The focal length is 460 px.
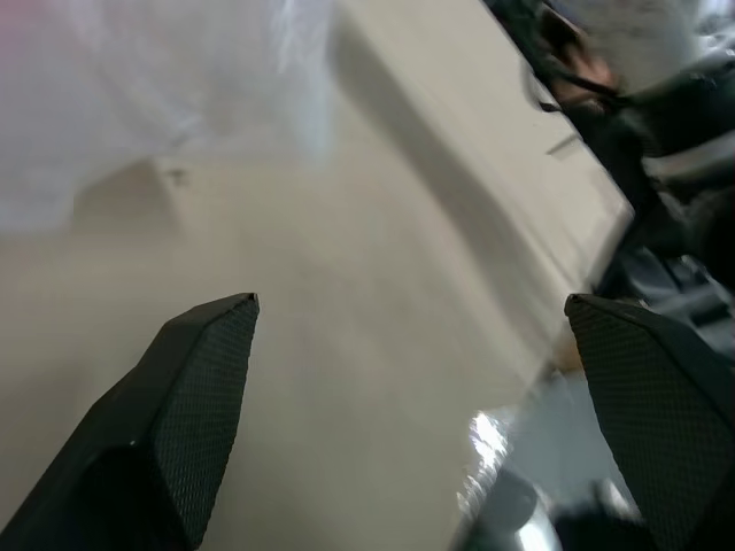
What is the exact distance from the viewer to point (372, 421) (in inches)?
6.39

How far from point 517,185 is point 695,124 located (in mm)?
137

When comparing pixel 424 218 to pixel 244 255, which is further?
pixel 424 218

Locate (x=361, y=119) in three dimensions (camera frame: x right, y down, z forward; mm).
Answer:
(-2, -91, 264)

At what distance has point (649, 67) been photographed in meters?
0.232

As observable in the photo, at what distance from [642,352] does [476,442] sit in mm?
132

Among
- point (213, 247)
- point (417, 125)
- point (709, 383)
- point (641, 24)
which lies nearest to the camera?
point (709, 383)

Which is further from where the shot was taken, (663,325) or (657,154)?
(657,154)

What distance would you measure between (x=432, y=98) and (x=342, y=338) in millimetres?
239

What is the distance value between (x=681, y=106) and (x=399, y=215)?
6.31 inches

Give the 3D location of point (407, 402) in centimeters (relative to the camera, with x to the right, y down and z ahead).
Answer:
(1.7, 5.0, 17.8)

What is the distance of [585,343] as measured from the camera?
0.096 meters

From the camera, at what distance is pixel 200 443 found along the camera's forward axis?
0.070 meters

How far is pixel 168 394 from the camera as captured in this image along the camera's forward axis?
6.2 cm

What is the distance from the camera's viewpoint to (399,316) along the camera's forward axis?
0.659ft

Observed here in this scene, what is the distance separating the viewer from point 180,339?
0.238 feet

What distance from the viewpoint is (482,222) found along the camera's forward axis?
0.974 feet

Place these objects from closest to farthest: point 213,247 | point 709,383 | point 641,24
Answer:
point 709,383 → point 213,247 → point 641,24

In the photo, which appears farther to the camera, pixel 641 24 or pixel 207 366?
pixel 641 24

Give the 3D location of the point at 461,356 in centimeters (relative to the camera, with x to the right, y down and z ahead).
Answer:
(4.6, 3.8, 21.5)

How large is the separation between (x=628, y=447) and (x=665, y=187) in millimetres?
242

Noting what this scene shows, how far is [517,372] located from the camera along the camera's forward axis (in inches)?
9.43

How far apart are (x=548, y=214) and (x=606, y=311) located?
1.034 feet
